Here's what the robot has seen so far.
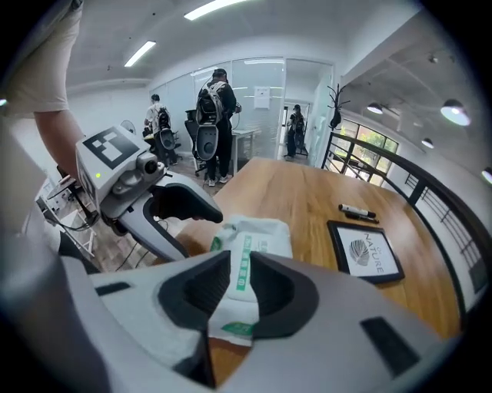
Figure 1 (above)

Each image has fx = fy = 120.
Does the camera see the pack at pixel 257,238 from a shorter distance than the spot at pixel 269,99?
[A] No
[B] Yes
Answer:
[B] Yes
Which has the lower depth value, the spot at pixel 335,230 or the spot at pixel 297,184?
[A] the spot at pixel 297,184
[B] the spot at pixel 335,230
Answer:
[B] the spot at pixel 335,230
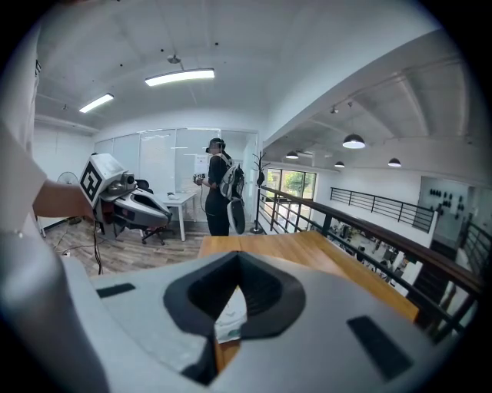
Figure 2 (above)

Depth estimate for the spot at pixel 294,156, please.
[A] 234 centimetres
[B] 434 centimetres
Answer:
[B] 434 centimetres
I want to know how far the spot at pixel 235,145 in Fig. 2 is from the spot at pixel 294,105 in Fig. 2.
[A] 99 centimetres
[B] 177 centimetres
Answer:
[B] 177 centimetres
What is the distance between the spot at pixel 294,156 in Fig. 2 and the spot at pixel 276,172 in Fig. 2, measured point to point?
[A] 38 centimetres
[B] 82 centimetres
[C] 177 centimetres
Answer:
[C] 177 centimetres
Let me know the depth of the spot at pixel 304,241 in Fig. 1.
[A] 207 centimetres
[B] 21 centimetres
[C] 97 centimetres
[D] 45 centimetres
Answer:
[B] 21 centimetres
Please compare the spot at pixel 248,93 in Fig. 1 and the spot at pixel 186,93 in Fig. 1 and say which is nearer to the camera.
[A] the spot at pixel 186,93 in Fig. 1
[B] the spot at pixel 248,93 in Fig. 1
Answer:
[B] the spot at pixel 248,93 in Fig. 1
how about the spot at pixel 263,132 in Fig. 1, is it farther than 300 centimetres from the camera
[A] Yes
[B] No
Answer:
[B] No
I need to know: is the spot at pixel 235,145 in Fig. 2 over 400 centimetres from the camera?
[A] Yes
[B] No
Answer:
[B] No
